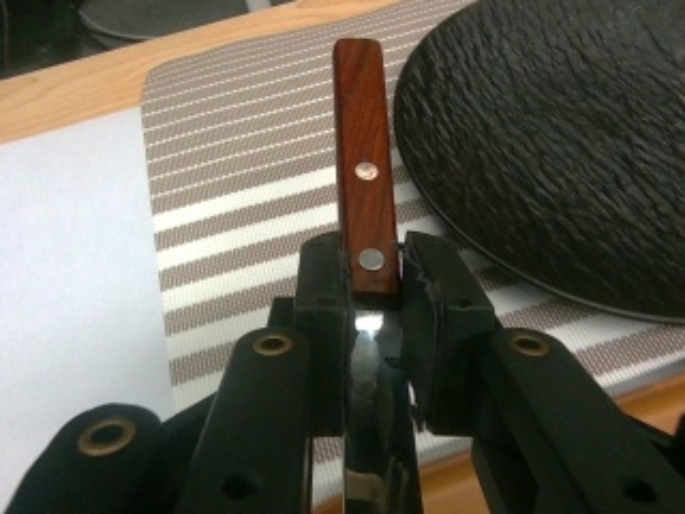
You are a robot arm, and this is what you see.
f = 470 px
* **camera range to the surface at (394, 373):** 0.09 m
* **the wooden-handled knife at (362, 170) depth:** 0.11 m
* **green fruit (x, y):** not in this picture
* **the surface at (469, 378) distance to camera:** 0.08 m
